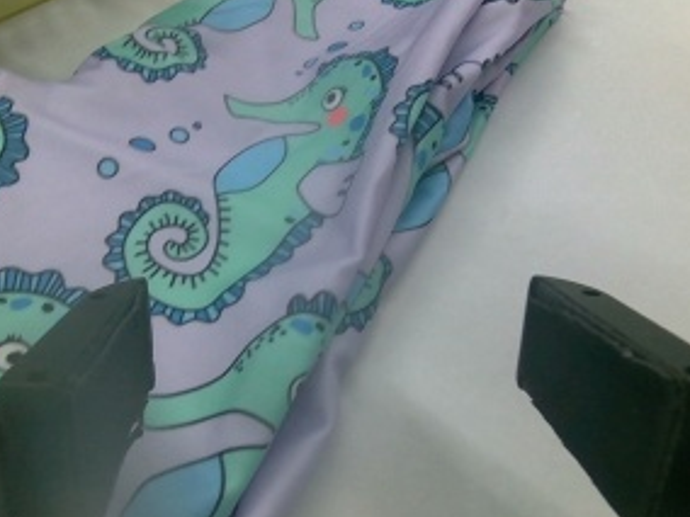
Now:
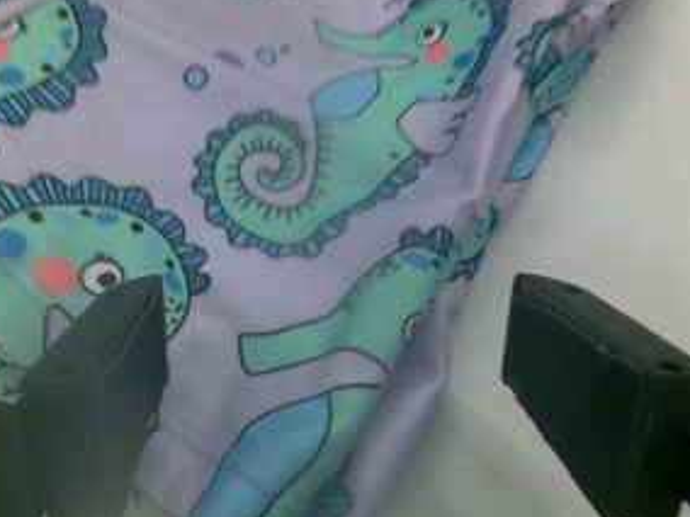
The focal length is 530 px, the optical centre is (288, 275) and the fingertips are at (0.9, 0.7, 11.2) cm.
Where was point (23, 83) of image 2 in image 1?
out of view
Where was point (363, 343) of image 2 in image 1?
[252, 405]
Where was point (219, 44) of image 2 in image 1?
[133, 132]
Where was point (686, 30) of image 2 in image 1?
[588, 64]
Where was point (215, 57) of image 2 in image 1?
[127, 145]
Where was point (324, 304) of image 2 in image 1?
[219, 366]
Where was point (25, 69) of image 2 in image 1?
out of view
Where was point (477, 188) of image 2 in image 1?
[357, 252]
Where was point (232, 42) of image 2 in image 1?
[145, 128]
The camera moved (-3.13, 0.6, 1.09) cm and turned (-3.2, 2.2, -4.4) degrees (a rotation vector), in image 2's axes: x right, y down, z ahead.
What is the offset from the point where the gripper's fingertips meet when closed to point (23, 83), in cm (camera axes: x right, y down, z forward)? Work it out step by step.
Match in image 1: out of view, so can't triangulate
Depth: about 14.1 cm
Right of the camera = (x - centre x) * depth / focal length = (23 - 288) * 14.1 / 530 = -7.0 cm
Down from the camera = (y - centre y) * depth / focal length = (83 - 275) * 14.1 / 530 = -5.1 cm
Offset = (right, down, depth) - fingertips = (-7.0, -5.1, 14.1) - (0.9, 0.7, 11.2) = (-7.9, -5.8, 2.9) cm
Would the fingertips close on that exact spot? no
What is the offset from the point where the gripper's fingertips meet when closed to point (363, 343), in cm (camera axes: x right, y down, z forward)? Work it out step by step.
Match in image 1: (252, 405)
Lens distortion: small
With the camera's turn undone = (252, 405) rotated by (3.2, -2.2, 4.4) degrees = (223, 371)
Shift in x = 223 - 363 = -140 px
Pixels from centre = 223 - 288 = -65 px
Depth = (focal length * move right - pixels from centre * move ahead) / shift = (530 * (-3.13) - (-65) * 1.09) / (-140) = (-1658.9 - (-70.85)) / (-140) = -1588.05 / (-140) = 11.3 cm
Right of the camera = (x - centre x) * depth / focal length = (363 - 288) * 11.3 / 530 = 1.6 cm
Down from the camera = (y - centre y) * depth / focal length = (343 - 275) * 11.3 / 530 = 1.4 cm
Offset = (right, down, depth) - fingertips = (1.6, 1.4, 11.3) - (0.9, 0.7, 11.2) = (0.7, 0.7, 0.1) cm
Would the fingertips close on that exact spot? yes
